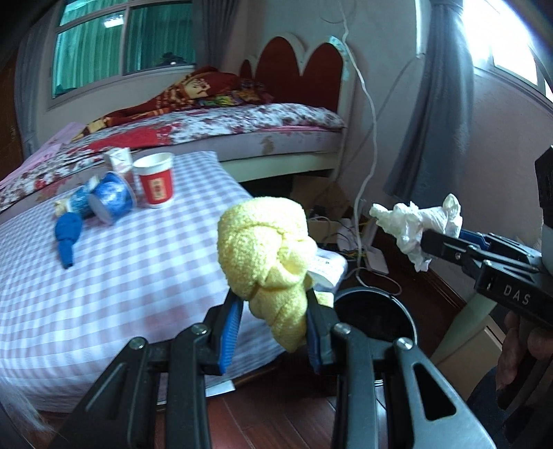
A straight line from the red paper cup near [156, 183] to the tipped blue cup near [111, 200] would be 8.0 cm long.
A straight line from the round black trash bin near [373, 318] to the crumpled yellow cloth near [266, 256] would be 52.0 cm long.
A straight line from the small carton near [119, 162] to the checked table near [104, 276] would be 19.7 cm long.
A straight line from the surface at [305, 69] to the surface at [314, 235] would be 98.9 cm long.
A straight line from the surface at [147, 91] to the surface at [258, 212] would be 215.6 cm long.
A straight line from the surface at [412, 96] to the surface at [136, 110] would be 172.0 cm long.
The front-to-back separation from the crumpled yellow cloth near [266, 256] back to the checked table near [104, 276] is 11.1 cm.
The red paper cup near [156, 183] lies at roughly 29.7 cm from the camera.
